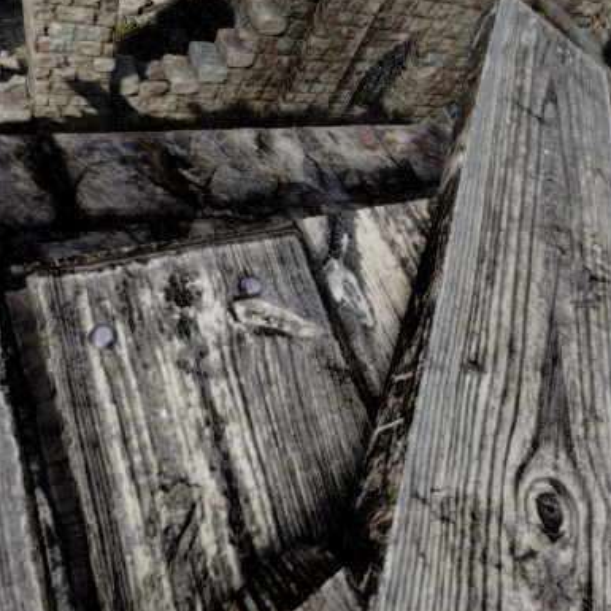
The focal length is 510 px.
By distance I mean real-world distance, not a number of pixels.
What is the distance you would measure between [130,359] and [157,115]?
12.3m

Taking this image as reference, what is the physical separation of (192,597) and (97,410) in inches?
13.7

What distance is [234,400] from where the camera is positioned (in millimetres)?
1013

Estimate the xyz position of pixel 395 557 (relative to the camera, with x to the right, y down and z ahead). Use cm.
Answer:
(15, 41, 84)

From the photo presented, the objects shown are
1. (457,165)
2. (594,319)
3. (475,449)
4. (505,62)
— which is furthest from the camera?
(505,62)

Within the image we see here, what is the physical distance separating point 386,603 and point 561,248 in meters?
0.95

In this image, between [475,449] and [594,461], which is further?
[594,461]

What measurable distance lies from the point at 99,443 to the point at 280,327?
15.3 inches

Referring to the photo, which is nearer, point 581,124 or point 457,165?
point 457,165

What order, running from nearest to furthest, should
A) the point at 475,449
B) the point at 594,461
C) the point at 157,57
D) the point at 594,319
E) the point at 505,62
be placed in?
the point at 475,449 < the point at 594,461 < the point at 594,319 < the point at 505,62 < the point at 157,57

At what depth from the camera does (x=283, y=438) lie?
1.02 meters

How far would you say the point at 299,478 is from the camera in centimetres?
100

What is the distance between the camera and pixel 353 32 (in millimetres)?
11061

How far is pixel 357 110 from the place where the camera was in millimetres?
14766

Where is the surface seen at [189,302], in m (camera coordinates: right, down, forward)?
(-0.23, -0.01, 1.05)

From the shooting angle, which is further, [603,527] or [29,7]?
[29,7]

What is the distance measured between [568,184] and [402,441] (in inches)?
38.7

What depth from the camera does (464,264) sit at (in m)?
1.15

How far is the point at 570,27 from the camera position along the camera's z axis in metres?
11.4

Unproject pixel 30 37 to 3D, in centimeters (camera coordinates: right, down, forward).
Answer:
(-489, -486, 934)

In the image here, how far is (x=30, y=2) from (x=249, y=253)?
9707mm

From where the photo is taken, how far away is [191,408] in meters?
0.98

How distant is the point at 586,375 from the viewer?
3.73ft
